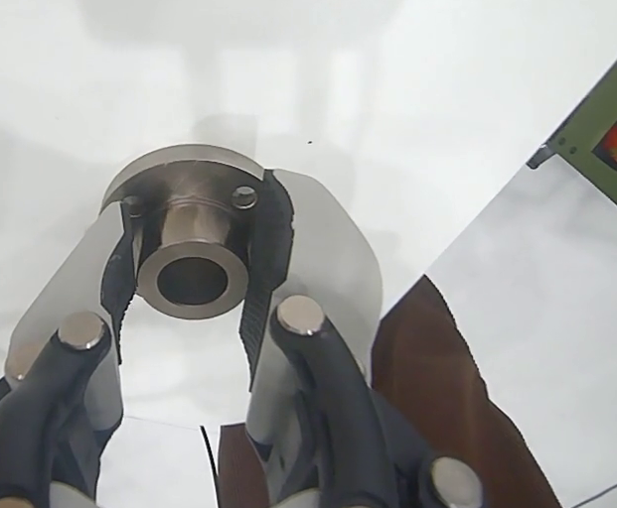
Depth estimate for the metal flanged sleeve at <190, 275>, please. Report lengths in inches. 5.0 inches
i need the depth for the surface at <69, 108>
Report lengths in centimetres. 10.9 centimetres
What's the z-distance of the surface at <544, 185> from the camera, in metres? 1.015 metres
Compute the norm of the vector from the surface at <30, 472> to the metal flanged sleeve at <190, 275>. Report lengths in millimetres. 72 millimetres
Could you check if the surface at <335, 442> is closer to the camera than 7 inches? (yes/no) yes
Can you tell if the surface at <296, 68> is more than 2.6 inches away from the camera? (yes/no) yes
